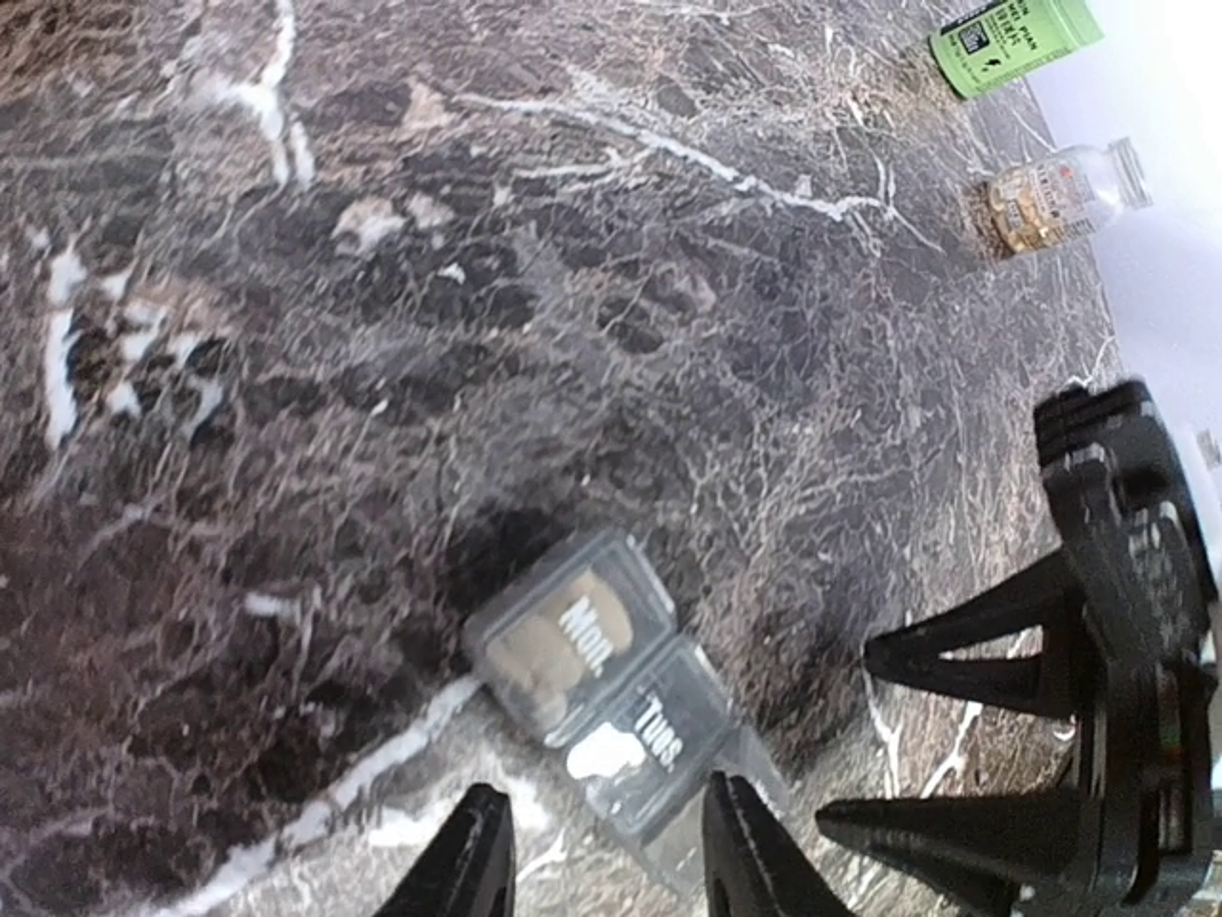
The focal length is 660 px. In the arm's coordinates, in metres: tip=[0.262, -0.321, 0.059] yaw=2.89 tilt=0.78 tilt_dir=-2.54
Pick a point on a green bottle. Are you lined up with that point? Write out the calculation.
Green bottle: pixel (1007, 39)
Spot straight below the gripper: (488, 739)
Gap right in the picture ≈ 0.276 m
Gap up in the picture ≈ 0.317 m
Picture right, in the arm's axes = (cos(yaw), sin(yaw)) = (cos(2.89), sin(2.89)) = (-0.969, 0.249)
Picture up, in the arm's axes = (-sin(yaw), cos(yaw)) = (-0.249, -0.969)
Move = gap right * picture right + gap up * picture up = 0.276 * (-0.969, 0.249) + 0.317 * (-0.249, -0.969) = (-0.346, -0.238) m
Goal = tip + move = (0.262, -0.321) + (-0.346, -0.238) = (-0.084, -0.559) m
Length of the move = sqrt((-0.346)^2 + (-0.238)^2) = 0.420 m
Lined up (within 0.02 m)? 0.420 >= 0.02, so no
